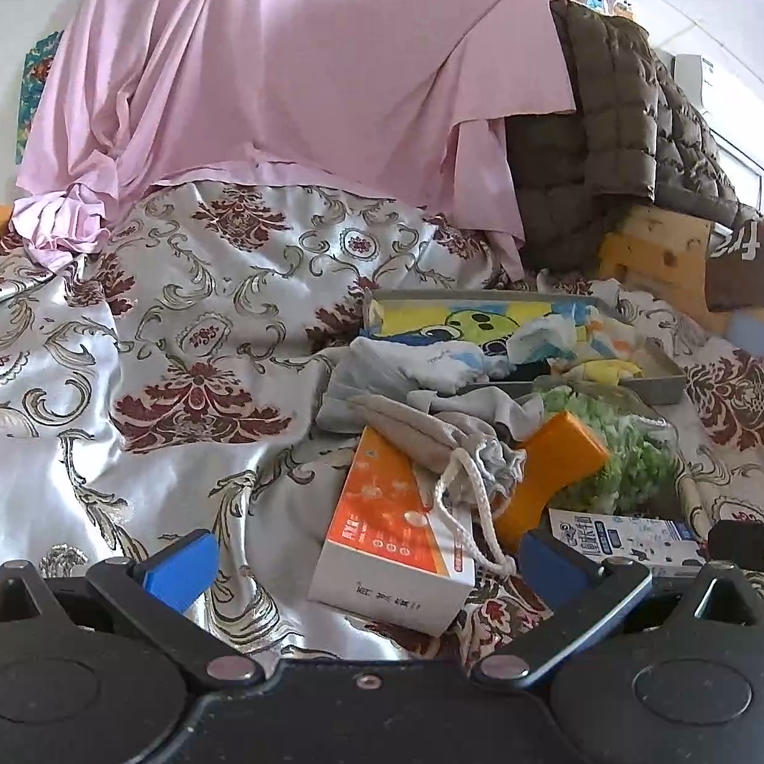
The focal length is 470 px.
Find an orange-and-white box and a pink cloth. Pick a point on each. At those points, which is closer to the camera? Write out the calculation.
Orange-and-white box: at (393, 564), depth ≈ 21.2 cm
Pink cloth: at (389, 93), depth ≈ 92.6 cm
Comparison: 21.2 < 92.6
Answer: orange-and-white box
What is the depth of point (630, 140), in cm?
61.3
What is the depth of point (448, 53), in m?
0.889
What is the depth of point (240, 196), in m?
0.701
